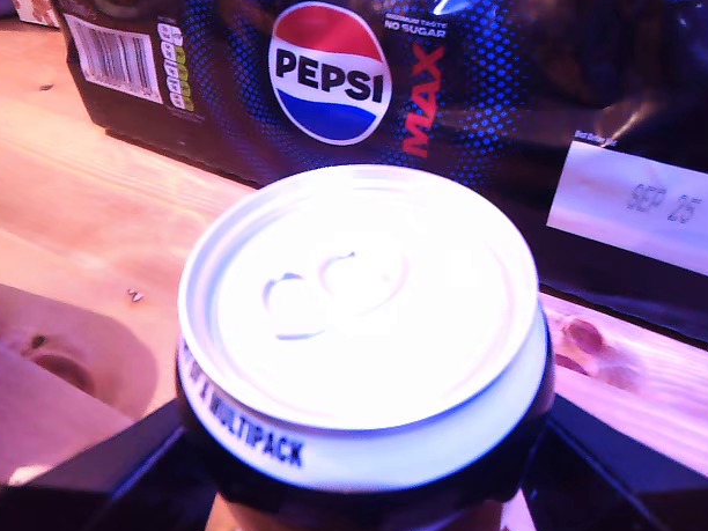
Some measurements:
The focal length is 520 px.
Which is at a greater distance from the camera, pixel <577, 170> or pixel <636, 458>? It's pixel <577, 170>.
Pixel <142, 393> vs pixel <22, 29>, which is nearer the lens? Pretty sure it's pixel <142, 393>.
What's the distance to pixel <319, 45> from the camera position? 0.210 m, roughly.
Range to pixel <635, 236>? I'd say 0.185 m.
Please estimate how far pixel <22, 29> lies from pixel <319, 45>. My estimate is 0.386 m.
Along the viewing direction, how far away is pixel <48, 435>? I'd estimate 0.187 m.
